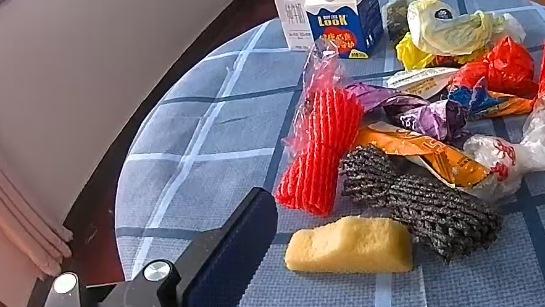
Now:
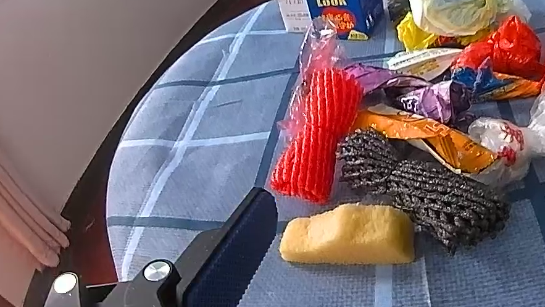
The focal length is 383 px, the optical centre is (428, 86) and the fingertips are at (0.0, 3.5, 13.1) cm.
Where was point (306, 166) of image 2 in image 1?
[310, 180]
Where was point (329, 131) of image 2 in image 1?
[331, 148]
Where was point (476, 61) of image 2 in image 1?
[472, 80]
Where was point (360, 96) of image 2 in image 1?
[360, 114]
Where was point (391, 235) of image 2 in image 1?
[391, 245]
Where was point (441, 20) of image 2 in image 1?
[438, 41]
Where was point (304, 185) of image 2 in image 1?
[308, 199]
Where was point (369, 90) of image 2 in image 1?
[369, 108]
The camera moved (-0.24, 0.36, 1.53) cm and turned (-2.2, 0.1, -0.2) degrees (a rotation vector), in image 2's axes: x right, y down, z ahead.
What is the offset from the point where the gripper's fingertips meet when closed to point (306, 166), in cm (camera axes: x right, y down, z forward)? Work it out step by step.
Same point in image 1: (310, 180)
Lens distortion: small
Corrected for the turn = (310, 180) rotated by (2.2, -0.1, 0.2) degrees = (310, 164)
Shift in x = 310 - 306 = 4 px, too small to triangulate
Depth ≈ 25.5 cm
Right of the camera ≈ -8.5 cm
Down from the camera ≈ 5.6 cm
Offset = (right, down, depth) - fingertips = (-8.5, 5.6, 25.5) - (0.0, 3.5, 13.1) = (-8.5, 2.1, 12.4) cm
Between the fingers? no
